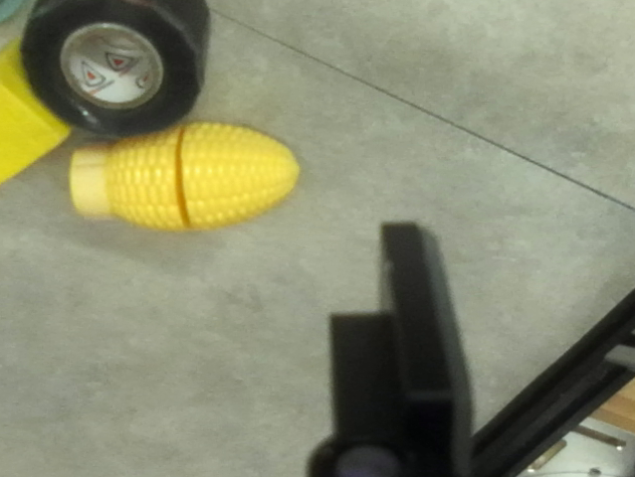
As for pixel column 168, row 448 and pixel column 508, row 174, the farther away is pixel column 168, row 448.
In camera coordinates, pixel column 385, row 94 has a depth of 0.376 meters.
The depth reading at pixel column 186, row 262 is 0.436 meters.
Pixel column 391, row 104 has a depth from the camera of 0.378 meters.
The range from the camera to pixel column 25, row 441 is 0.523 meters.
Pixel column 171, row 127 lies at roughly 0.354 meters from the camera.
